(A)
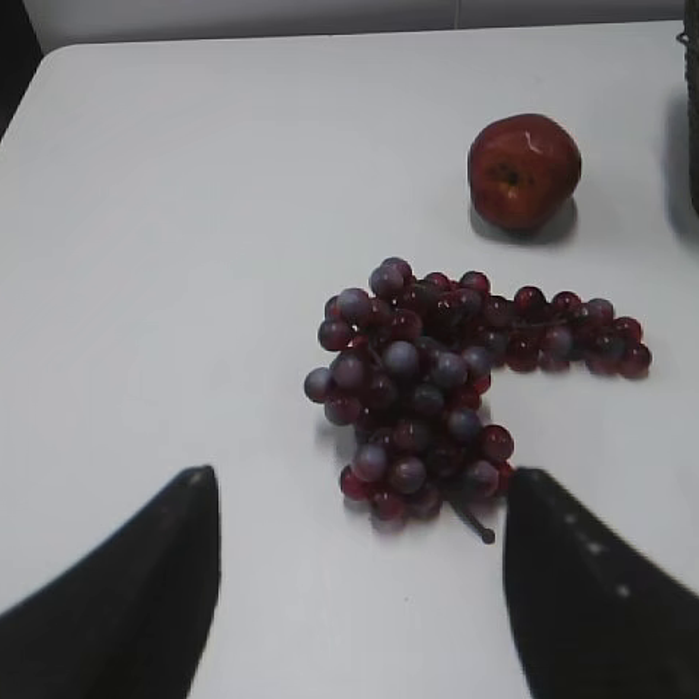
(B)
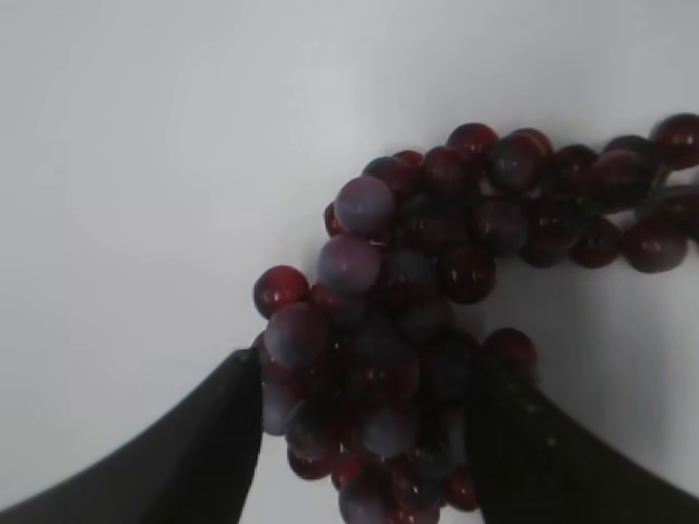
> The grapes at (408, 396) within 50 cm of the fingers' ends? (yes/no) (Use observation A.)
yes
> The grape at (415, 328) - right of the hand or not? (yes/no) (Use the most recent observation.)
yes
